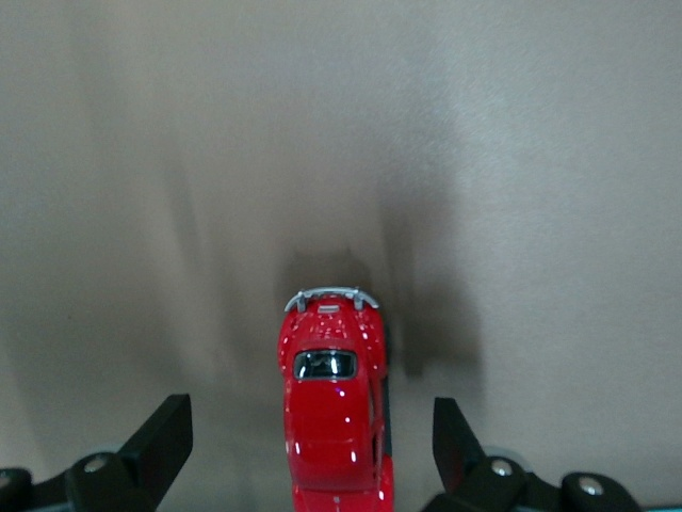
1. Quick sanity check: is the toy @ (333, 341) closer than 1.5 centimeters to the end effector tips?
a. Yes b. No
b
